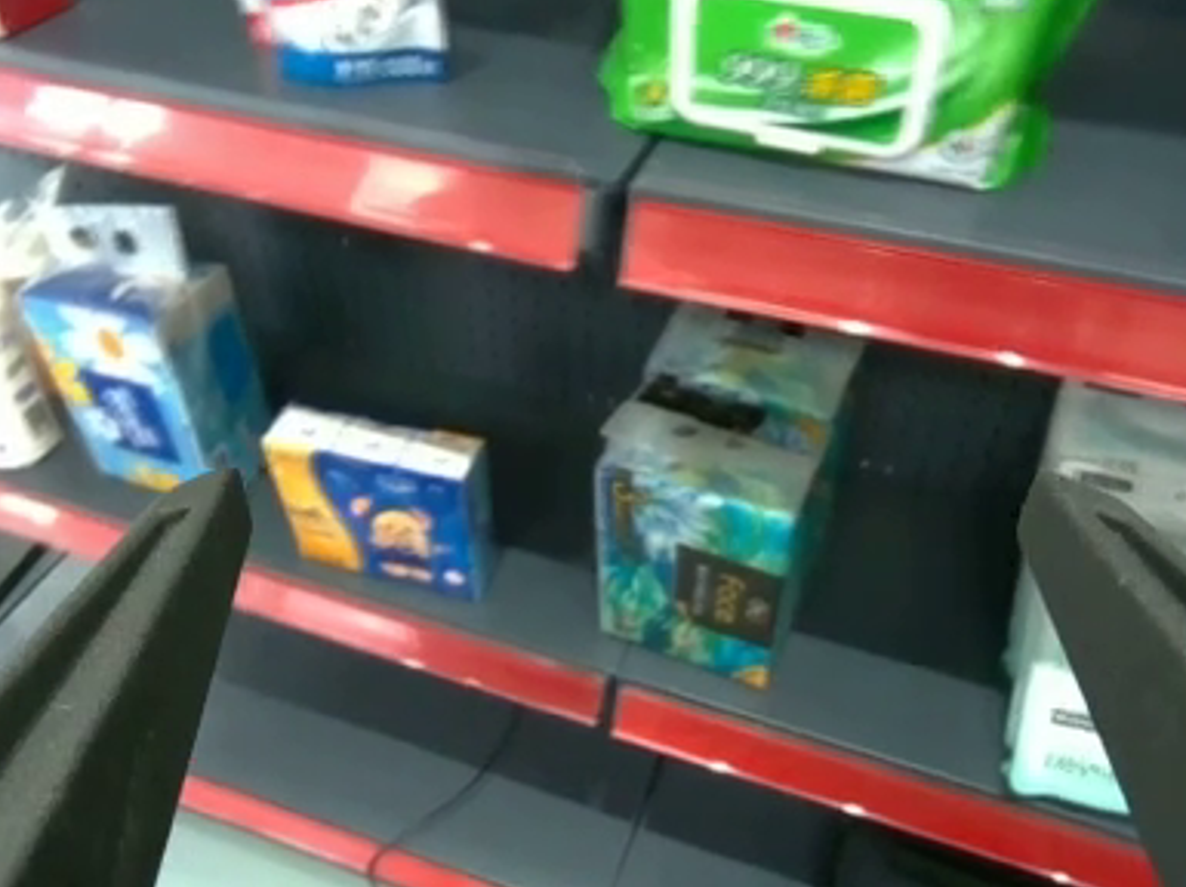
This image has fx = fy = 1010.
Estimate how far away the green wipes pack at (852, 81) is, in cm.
45.0
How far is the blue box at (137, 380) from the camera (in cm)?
79.5
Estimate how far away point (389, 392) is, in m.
0.936
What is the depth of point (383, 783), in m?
1.039
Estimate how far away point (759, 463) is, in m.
0.619
